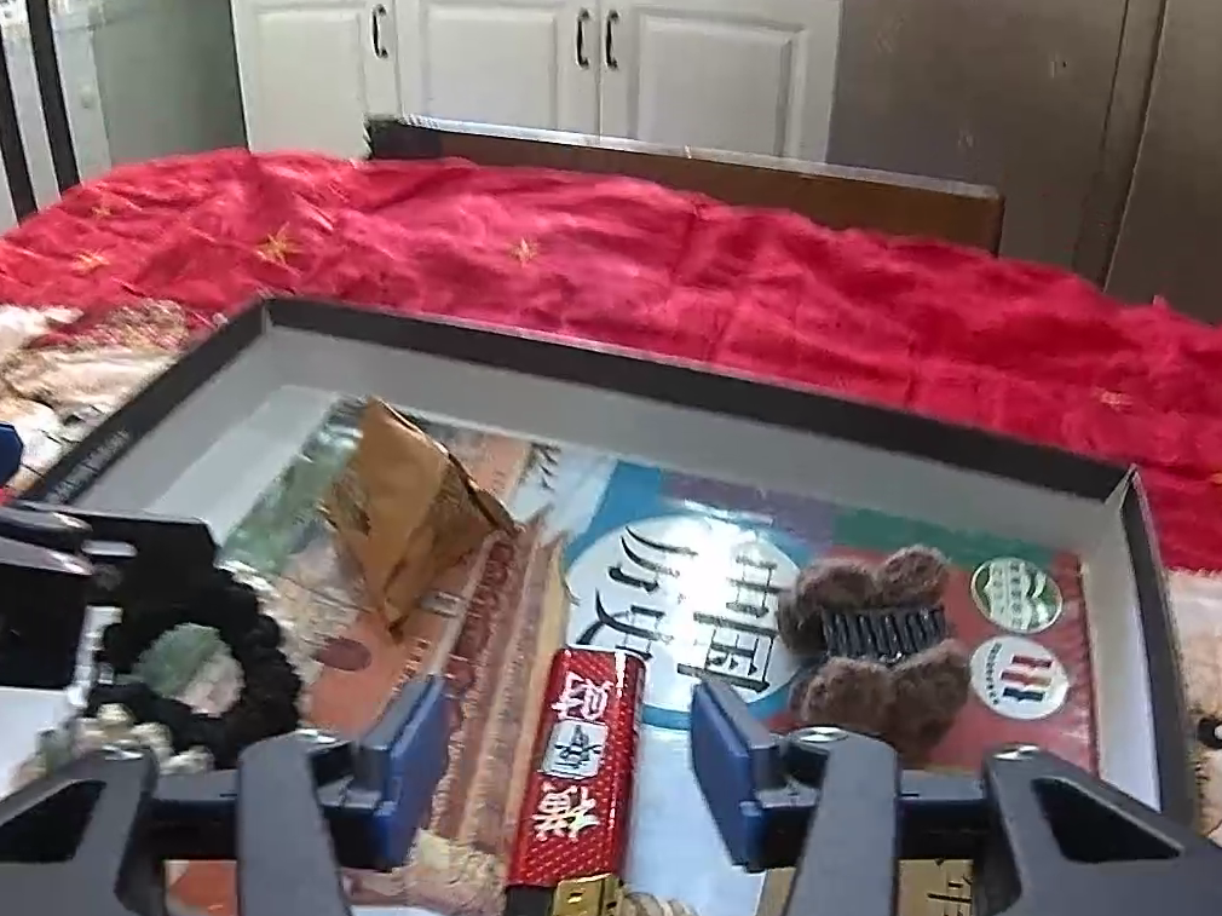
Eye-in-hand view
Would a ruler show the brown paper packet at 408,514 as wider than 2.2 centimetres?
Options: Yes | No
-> Yes
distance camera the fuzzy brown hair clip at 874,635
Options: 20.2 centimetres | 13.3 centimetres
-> 20.2 centimetres
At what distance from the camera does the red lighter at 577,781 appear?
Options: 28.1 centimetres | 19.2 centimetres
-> 19.2 centimetres
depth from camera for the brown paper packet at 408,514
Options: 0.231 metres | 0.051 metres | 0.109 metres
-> 0.231 metres
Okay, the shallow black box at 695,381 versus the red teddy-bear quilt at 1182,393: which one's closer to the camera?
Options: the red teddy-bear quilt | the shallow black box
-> the shallow black box
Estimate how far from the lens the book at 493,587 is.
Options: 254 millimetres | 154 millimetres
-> 254 millimetres
